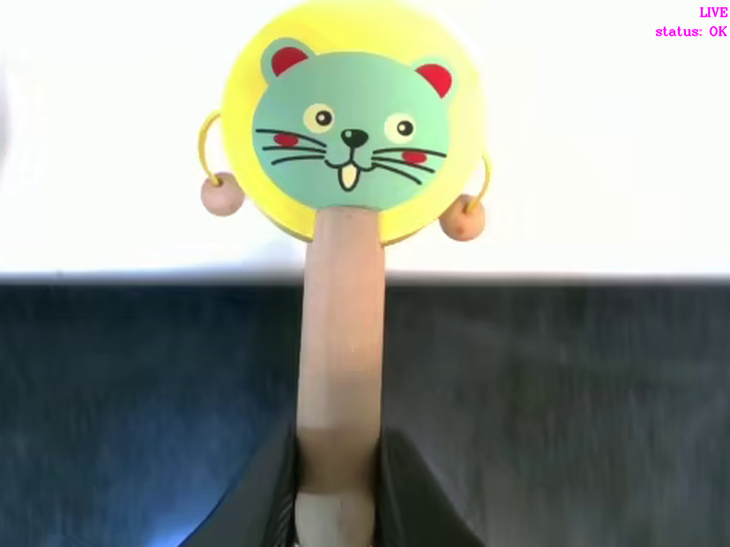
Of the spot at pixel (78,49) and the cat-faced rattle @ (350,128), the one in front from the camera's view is the cat-faced rattle @ (350,128).
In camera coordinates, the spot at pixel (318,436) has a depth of 84 millimeters.
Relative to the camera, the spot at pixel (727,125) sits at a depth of 195 millimeters.
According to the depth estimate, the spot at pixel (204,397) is 226 millimeters from the camera.
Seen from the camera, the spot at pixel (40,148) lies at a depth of 151 millimeters.
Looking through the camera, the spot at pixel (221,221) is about 155 millimeters away.
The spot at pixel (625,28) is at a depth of 198 millimeters.
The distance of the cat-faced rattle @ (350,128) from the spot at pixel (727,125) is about 176 millimeters.
